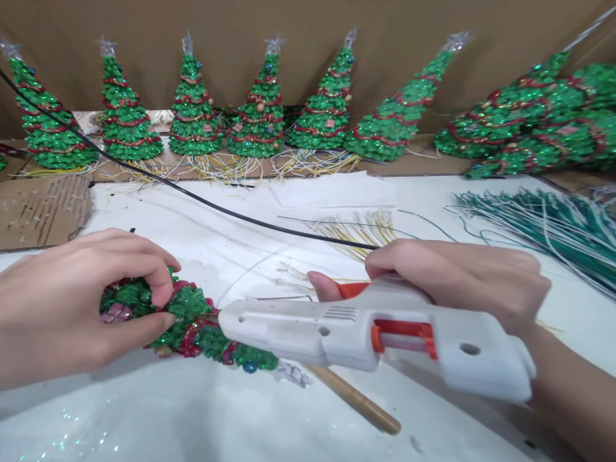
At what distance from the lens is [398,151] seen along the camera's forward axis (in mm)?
477

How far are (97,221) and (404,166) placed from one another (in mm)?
483

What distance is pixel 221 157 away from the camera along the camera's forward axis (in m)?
0.405

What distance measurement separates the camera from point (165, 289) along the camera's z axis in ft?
0.450

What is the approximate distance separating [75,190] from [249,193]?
0.247 m

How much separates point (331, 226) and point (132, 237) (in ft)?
0.802

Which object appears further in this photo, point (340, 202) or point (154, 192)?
point (340, 202)

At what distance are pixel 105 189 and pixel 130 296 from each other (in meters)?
0.269

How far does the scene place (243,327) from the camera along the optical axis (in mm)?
124

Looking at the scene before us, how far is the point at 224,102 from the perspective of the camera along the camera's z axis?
41.3 centimetres

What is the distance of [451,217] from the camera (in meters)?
0.408

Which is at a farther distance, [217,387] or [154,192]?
[154,192]

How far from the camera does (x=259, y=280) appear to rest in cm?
25.5

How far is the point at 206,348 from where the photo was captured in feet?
0.529

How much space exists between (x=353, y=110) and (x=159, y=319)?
0.538m

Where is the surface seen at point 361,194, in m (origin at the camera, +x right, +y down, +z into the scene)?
(0.067, -0.069, 0.407)

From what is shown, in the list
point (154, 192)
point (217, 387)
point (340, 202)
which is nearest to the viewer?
point (217, 387)

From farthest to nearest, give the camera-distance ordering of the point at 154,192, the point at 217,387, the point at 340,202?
1. the point at 340,202
2. the point at 154,192
3. the point at 217,387

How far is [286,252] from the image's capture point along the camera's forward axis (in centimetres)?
29.3

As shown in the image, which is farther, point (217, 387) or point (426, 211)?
point (426, 211)

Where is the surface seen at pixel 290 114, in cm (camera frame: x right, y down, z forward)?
(-3.6, -30.2, 51.1)

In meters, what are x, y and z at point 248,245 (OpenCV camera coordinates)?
(-0.067, 0.023, 0.285)

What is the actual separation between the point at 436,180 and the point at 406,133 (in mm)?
106
